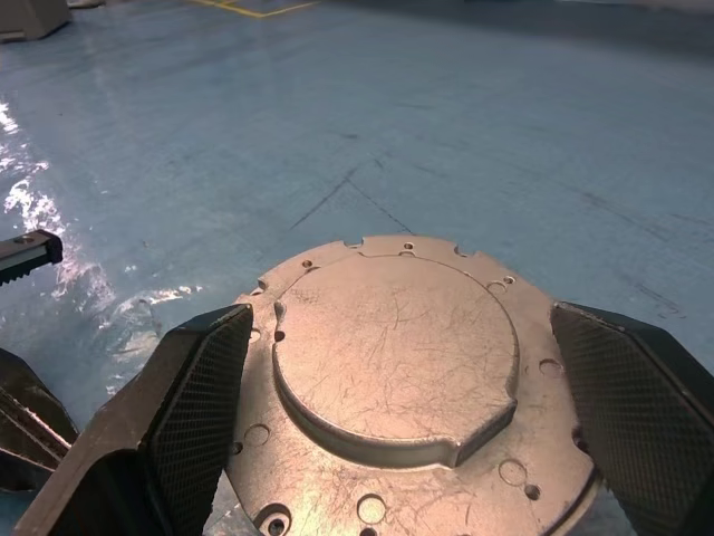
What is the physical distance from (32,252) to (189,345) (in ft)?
0.386

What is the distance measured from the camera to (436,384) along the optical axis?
0.085 meters

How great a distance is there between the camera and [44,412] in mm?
115

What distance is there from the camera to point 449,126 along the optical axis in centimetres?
28.4

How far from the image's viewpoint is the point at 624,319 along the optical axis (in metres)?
0.080

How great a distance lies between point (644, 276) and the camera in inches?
6.75

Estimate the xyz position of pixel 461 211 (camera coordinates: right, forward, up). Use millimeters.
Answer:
(52, 213, 29)

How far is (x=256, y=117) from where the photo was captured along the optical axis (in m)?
0.324

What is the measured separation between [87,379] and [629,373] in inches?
6.49

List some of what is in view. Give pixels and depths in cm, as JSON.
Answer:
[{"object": "lid", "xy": [396, 362], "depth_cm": 9.0}]

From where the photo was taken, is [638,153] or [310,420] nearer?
[310,420]

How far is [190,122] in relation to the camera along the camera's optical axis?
32.9cm

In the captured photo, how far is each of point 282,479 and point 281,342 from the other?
29 mm

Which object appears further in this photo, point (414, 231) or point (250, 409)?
point (414, 231)

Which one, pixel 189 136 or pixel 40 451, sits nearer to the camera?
pixel 40 451

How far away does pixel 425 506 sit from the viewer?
0.239 ft

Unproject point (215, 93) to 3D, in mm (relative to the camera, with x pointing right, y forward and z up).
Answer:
(-119, 375, 153)
